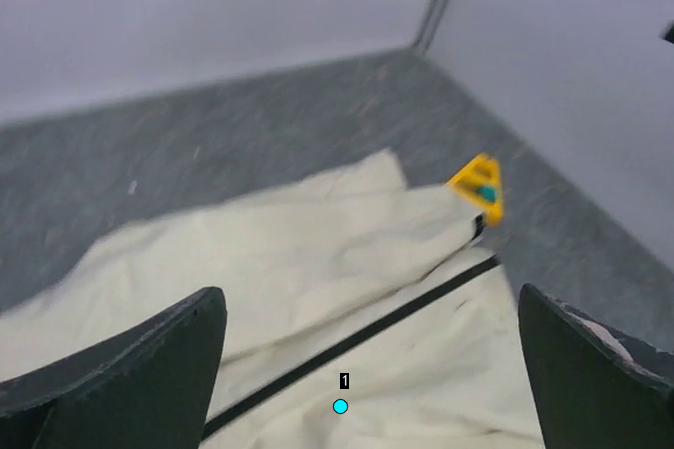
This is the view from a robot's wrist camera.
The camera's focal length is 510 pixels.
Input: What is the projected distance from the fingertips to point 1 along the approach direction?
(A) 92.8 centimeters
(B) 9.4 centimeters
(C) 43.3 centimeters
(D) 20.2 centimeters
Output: B
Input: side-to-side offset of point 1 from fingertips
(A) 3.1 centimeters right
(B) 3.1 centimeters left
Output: B
